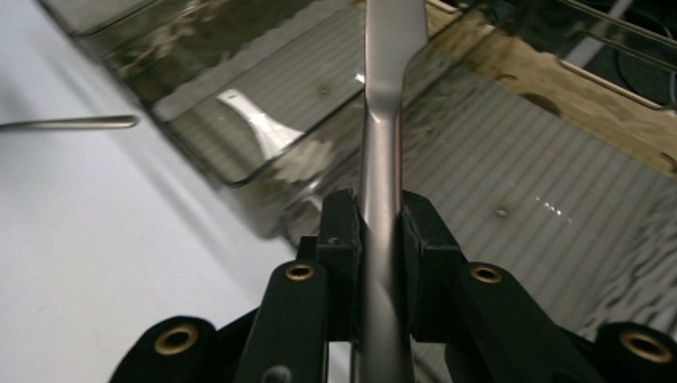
[request] Depth to the table knife near (390, 96), please. [centimetres] Answer in JSON.
[reply] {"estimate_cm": 13.4}
[request] Please tell me the depth of point (446, 203) as seen from the camera. [centimetres] Answer in JSON.
[reply] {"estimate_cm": 24.8}
[request] I'd like to know the distance between the table knife near (390, 96) and point (190, 109). [centimetres] Answer in JSON.
[reply] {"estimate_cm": 23.0}
[request] Estimate depth: point (455, 288). [centimetres] Answer in JSON.
[reply] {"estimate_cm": 6.8}
[request] Quick sanity check: point (190, 109) more than 60 cm out from the camera? Answer in JSON.
[reply] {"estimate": false}
[request] Distance from point (526, 206) to point (455, 288), in centimetres? Answer in JSON.
[reply] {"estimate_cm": 20.9}
[request] Is point (192, 99) at less than 20 cm from the camera? Answer in JSON.
[reply] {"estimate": false}
[request] Which has the larger distance to the camera, point (526, 206) or point (420, 259)? Answer in JSON.
[reply] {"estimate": "point (526, 206)"}
